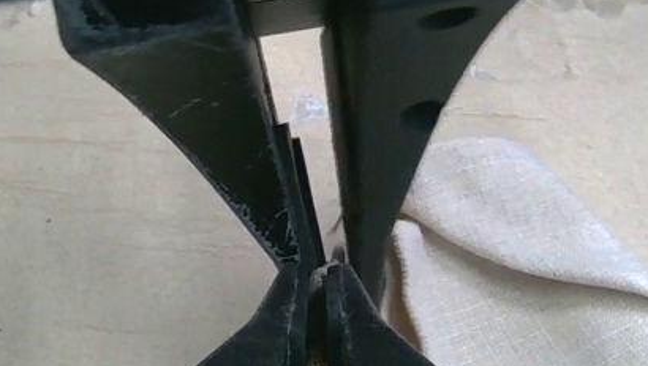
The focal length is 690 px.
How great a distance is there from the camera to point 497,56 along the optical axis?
0.299 metres

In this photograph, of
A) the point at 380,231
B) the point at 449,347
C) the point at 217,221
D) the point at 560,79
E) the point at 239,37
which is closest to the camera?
the point at 239,37

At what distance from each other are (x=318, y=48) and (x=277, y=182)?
177 millimetres

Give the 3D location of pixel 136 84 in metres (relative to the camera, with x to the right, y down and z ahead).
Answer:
(-0.027, -0.014, 0.099)

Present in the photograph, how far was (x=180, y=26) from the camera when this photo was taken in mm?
88

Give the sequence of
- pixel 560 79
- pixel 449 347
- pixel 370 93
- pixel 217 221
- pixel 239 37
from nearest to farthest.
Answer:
pixel 239 37
pixel 370 93
pixel 449 347
pixel 217 221
pixel 560 79

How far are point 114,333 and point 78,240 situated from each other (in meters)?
0.041

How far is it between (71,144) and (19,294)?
67 millimetres

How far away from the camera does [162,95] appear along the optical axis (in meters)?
0.104

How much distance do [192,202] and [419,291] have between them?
0.293 feet

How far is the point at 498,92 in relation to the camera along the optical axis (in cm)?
28.5

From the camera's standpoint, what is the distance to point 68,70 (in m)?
0.295

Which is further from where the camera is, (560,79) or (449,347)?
(560,79)

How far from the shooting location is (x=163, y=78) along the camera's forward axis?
9.9cm

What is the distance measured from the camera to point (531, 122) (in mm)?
275

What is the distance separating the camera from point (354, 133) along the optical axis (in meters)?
0.128

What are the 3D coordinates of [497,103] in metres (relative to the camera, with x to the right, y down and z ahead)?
(0.071, -0.032, 0.282)

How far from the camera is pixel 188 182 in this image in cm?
25.7

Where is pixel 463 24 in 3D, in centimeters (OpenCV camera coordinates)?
(2.0, -2.3, 9.8)

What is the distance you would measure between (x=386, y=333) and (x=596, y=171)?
0.185 meters

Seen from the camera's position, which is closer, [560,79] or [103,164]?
[103,164]

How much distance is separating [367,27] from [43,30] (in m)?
0.257

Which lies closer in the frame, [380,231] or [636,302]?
[380,231]
